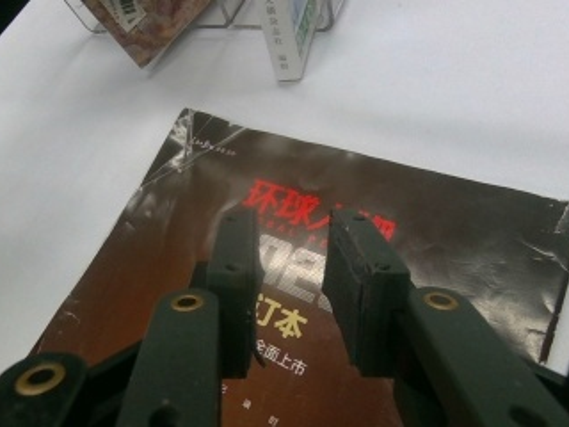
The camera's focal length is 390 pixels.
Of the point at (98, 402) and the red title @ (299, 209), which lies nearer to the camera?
point at (98, 402)
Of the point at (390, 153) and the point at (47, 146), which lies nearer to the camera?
point at (390, 153)
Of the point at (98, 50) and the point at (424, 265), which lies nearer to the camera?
point at (424, 265)
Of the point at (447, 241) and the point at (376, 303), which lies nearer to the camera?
point at (376, 303)
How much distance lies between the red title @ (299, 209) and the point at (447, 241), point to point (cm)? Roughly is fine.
7
